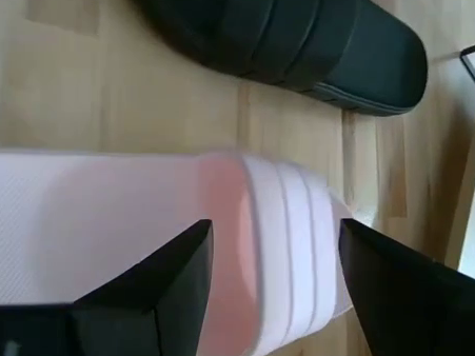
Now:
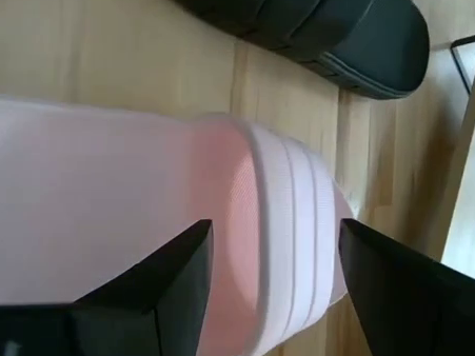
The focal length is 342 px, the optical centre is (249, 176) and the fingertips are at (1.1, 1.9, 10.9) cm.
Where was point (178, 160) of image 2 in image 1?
[191, 188]
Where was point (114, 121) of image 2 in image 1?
[137, 160]
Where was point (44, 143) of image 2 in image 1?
[86, 182]
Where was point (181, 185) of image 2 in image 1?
[195, 209]
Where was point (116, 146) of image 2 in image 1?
[140, 180]
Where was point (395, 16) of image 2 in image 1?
[387, 37]
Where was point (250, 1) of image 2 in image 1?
[242, 49]
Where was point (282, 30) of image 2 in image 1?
[274, 70]
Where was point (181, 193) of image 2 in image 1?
[195, 216]
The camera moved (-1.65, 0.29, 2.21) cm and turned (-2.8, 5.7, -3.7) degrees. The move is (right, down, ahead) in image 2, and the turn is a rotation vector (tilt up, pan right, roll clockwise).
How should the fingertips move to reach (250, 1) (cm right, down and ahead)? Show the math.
Same point in image 1: (242, 49)
Lens distortion: small
Corrected for the turn = (242, 49) rotated by (2.8, -5.7, 3.7) degrees = (216, 27)
Disparity in x = 216 - 250 = -34 px
Pixels from centre = 216 - 249 = -33 px
Depth = (focal length × move right - pixels from centre × move ahead) / disparity = (342 × (-1.65) - (-33) × 2.21) / (-34) = (-564.3 - (-72.93)) / (-34) = -491.37 / (-34) = 14.5 cm
Right of the camera = (x - centre x) × depth / focal length = (250 - 249) × 14.5 / 342 = 0.0 cm
Down from the camera = (y - centre y) × depth / focal length = (1 - 176) × 14.5 / 342 = -7.4 cm
Offset = (right, down, depth) - fingertips = (0.0, -7.4, 14.5) - (1.1, 1.9, 10.9) = (-1.1, -9.3, 3.6) cm
Between the fingers? no
